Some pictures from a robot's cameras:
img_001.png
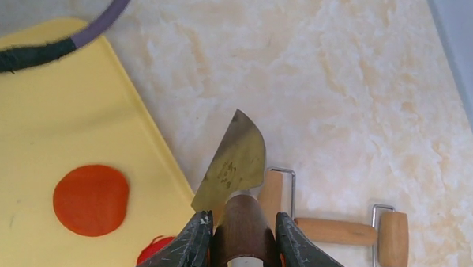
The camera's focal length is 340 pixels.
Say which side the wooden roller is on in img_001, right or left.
Right.
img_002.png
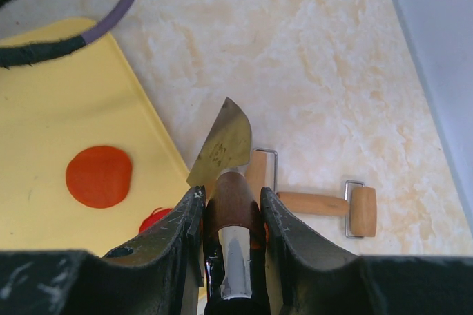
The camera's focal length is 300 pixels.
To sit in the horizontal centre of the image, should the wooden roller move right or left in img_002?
Left.
